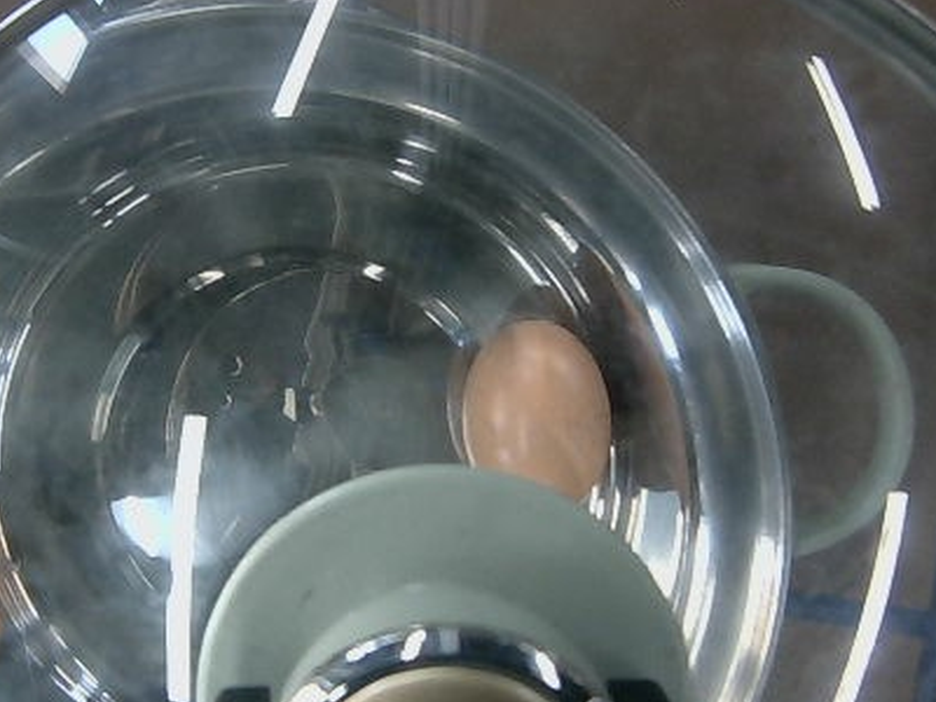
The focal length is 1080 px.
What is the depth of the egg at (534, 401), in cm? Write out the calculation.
Actual span ≈ 3.9 cm
Endpoints: (465, 379), (612, 426)
Span in the image = √((612 - 465)² + (426 - 379)²) = 154 px
Distance from the camera = focal length · actual span / span in the image = 1080 · 3.9 / 154 = 27.4 cm
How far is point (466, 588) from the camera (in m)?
0.148
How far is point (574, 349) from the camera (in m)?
0.259
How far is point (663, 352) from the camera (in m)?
0.246
